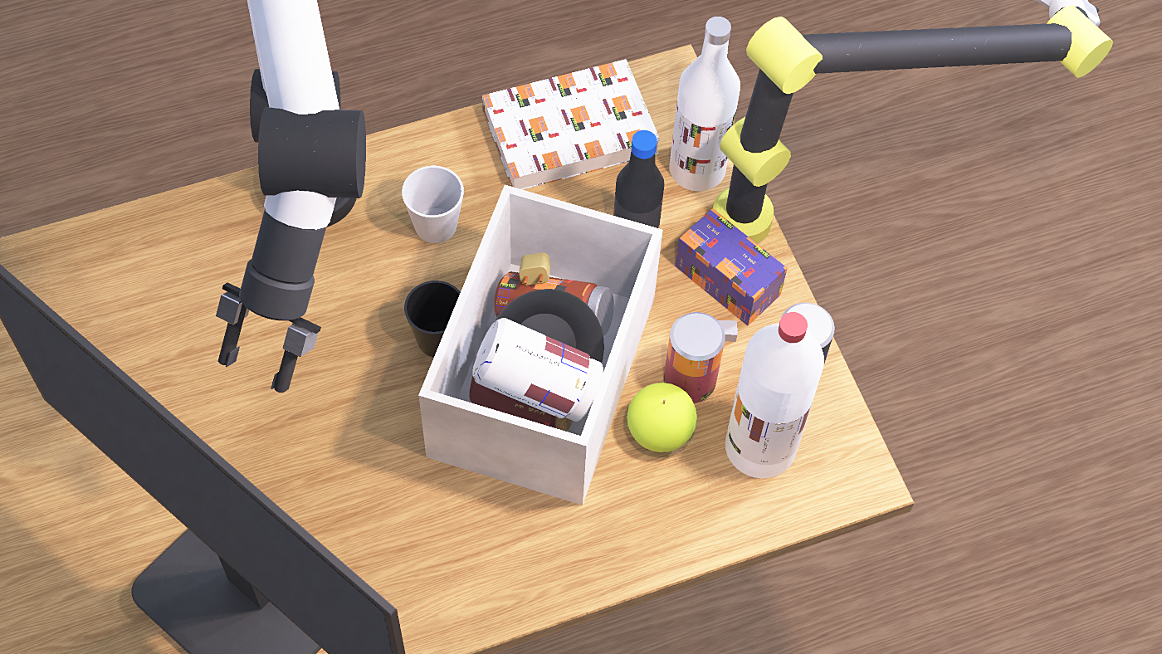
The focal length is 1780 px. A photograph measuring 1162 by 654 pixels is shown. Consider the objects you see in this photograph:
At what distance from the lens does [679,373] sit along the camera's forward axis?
84.66 inches

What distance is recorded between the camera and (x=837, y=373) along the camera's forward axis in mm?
2239

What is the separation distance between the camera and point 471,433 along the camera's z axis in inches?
81.35

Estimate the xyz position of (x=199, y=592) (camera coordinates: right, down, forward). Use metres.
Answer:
(-0.443, 0.308, 2.070)

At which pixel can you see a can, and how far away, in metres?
(695, 354), 2.108 metres

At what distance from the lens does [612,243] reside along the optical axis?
2.178 meters

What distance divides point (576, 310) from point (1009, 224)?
1.429 metres

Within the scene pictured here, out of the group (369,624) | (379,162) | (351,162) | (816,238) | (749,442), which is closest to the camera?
(369,624)

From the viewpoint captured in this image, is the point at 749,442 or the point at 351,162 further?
the point at 749,442

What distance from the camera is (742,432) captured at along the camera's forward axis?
2.091m

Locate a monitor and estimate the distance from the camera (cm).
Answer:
(209, 506), 177.9 cm

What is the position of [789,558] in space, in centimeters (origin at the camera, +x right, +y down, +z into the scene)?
(34.7, 38.6, 296.1)

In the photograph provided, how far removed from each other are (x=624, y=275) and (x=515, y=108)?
305 millimetres

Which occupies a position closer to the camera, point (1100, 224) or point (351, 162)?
point (351, 162)

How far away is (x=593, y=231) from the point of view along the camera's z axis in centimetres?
216.7

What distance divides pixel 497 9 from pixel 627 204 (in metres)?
1.397

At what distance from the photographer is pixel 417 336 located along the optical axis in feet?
7.184

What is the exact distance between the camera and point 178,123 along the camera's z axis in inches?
131.80

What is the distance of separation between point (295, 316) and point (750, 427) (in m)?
0.548
